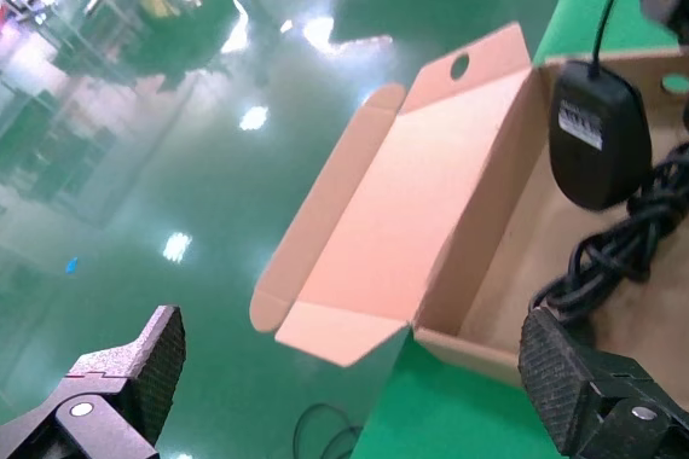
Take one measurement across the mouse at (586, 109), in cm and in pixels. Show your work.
Actual span ≈ 5.0 cm
Edges: (550, 118), (641, 97)
Span in pixels = √((641 - 550)² + (118 - 97)²) = 93 px
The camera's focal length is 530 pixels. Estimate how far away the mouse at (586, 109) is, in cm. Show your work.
Depth = focal length · actual span / span in pixels = 530 · 5.0 / 93 = 28.5 cm
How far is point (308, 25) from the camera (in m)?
2.358
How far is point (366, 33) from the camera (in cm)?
210.0
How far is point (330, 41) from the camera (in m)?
2.208
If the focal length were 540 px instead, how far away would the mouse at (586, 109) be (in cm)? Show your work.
Depth = focal length · actual span / span in pixels = 540 · 5.0 / 93 = 29.0 cm
